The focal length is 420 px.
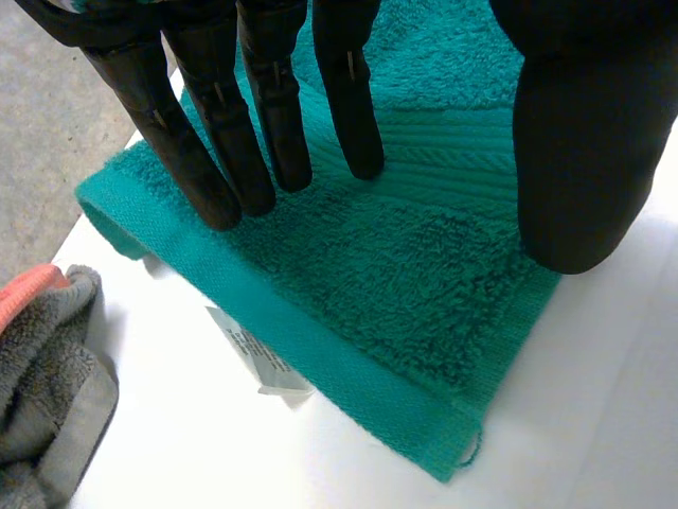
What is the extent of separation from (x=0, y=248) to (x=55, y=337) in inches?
11.94

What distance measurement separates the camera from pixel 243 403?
157 millimetres

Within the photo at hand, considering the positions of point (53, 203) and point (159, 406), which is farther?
point (53, 203)

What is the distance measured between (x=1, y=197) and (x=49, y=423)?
13.75 inches

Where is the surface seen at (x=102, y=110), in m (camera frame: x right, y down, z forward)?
(-0.274, -0.170, 0.476)

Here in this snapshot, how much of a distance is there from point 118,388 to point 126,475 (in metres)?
0.054

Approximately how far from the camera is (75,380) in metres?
0.209

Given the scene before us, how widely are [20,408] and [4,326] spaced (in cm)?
4.1

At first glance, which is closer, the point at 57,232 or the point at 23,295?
the point at 23,295

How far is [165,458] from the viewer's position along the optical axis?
167 millimetres

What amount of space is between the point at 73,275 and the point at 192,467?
0.208m

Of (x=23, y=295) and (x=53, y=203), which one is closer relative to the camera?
(x=23, y=295)

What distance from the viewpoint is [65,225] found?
481 mm

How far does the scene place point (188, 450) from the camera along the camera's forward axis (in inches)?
6.35

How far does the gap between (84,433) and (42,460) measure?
2.2 centimetres

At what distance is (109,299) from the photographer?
0.284 m

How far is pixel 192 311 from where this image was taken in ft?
0.701

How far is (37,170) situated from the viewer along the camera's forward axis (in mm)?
450

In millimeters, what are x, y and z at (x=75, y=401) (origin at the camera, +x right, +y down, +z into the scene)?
(-132, 71, 205)

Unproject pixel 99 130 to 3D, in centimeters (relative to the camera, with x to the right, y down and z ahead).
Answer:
(-27.9, -14.7, 47.8)

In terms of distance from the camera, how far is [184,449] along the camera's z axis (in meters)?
0.163
